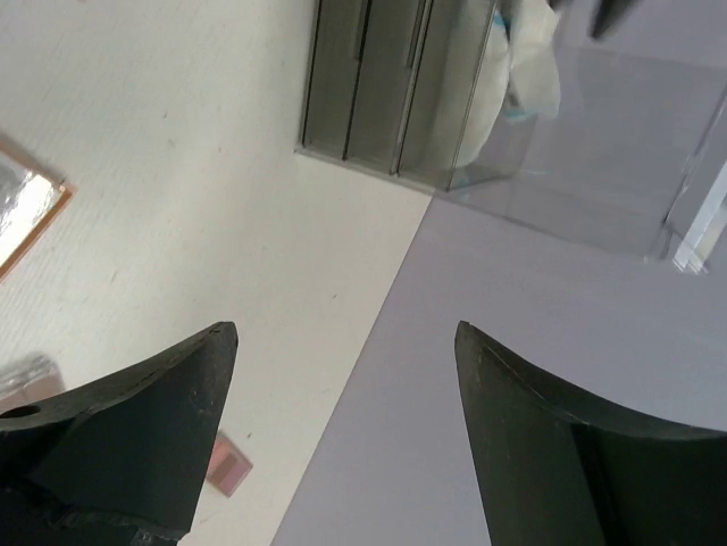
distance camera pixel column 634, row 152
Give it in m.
0.641 metres from the camera.

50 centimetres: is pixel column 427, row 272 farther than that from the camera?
yes

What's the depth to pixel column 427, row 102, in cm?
About 34.5 centimetres from the camera.

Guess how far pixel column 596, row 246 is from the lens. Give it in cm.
The depth is 63.8 centimetres.

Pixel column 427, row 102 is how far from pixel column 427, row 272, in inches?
I get 16.4 inches.

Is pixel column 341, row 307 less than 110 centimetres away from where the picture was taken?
yes

